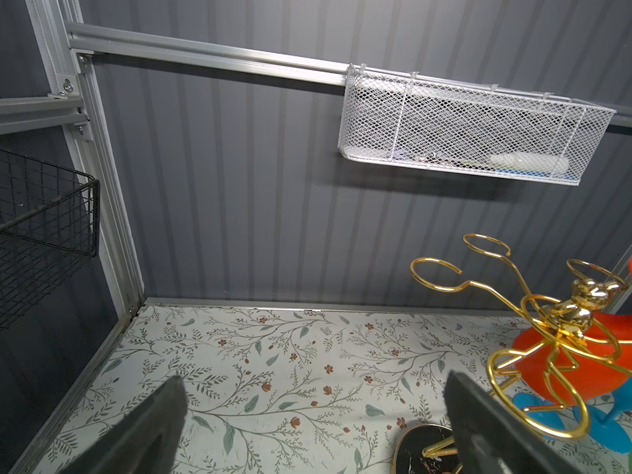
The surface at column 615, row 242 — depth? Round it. Approx. 0.65m.
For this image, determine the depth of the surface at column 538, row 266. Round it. Approx. 0.67m.
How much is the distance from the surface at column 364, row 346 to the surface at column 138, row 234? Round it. Approx. 0.52m.
